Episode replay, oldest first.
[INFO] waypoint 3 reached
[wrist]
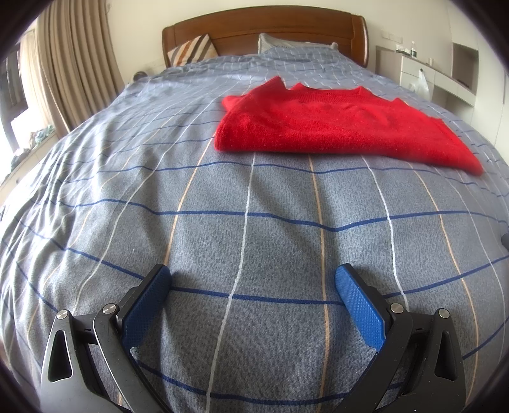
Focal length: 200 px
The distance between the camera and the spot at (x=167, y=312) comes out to 8cm.
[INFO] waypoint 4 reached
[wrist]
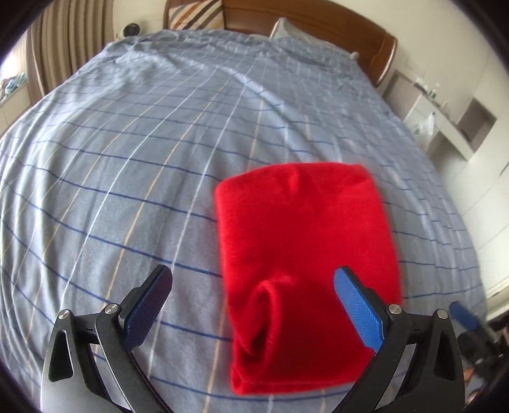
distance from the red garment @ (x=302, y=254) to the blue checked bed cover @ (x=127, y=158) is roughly 22cm
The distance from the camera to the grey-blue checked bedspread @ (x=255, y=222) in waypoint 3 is 11cm.
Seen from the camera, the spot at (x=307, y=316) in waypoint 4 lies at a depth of 12cm.
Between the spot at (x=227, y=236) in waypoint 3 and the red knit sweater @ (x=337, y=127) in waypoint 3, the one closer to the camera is the spot at (x=227, y=236) in waypoint 3.
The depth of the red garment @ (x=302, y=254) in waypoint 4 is 16cm.
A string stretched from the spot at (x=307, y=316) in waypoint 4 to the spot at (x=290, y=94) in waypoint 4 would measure 48cm.
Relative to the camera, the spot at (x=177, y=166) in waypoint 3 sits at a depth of 16cm.
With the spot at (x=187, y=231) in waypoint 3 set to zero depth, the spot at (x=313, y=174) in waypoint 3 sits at 3cm.
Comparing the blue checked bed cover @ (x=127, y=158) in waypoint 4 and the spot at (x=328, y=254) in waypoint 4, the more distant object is the blue checked bed cover @ (x=127, y=158) in waypoint 4.
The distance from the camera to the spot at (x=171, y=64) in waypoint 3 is 125cm.
